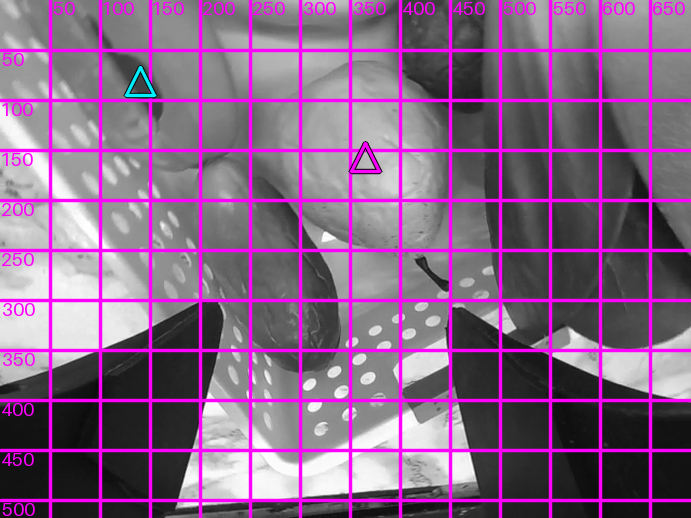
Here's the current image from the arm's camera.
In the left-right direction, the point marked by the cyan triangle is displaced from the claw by 7cm left.
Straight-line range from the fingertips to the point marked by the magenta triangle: 6cm.
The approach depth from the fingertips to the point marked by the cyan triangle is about 6cm.
